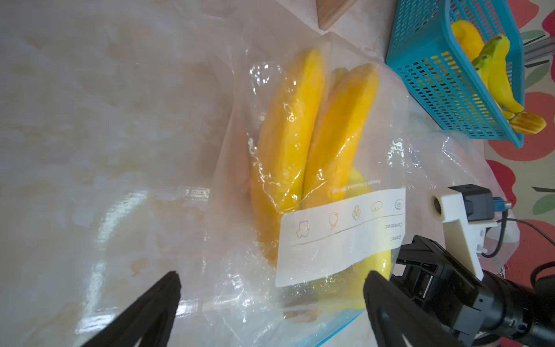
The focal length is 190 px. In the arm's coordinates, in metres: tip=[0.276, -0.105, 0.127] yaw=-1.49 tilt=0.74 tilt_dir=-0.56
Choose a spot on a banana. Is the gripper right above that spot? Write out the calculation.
Banana: at (286, 132)
Spot straight below the gripper: (219, 234)
Offset right in the picture ≈ 0.014 m
Offset up in the picture ≈ 0.074 m
Picture right, in the arm's axes = (cos(yaw), sin(yaw)) = (cos(-1.49), sin(-1.49)) = (0.081, -0.997)
Picture up, in the arm's axes = (-sin(yaw), cos(yaw)) = (0.997, 0.081)
Move = offset right × picture right + offset up × picture up = 0.014 × (0.081, -0.997) + 0.074 × (0.997, 0.081) = (0.075, -0.008) m
Target = tip + move = (0.276, -0.105) + (0.075, -0.008) = (0.351, -0.113) m
Distance to move = √(0.075² + (-0.008)²) = 0.075 m
Lined up (within 0.02 m)? 0.075 ≥ 0.02, so no
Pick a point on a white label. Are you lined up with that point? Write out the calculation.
White label: at (330, 235)
Spot straight below the gripper: (219, 234)
Offset right in the picture ≈ 0.038 m
Offset up in the picture ≈ 0.016 m
Picture right, in the arm's axes = (cos(yaw), sin(yaw)) = (cos(-1.49), sin(-1.49)) = (0.081, -0.997)
Picture up, in the arm's axes = (-sin(yaw), cos(yaw)) = (0.997, 0.081)
Move = offset right × picture right + offset up × picture up = 0.038 × (0.081, -0.997) + 0.016 × (0.997, 0.081) = (0.019, -0.037) m
Target = tip + move = (0.276, -0.105) + (0.019, -0.037) = (0.295, -0.142) m
Distance to move = √(0.019² + (-0.037)²) = 0.042 m
Lined up (within 0.02 m)? 0.042 ≥ 0.02, so no
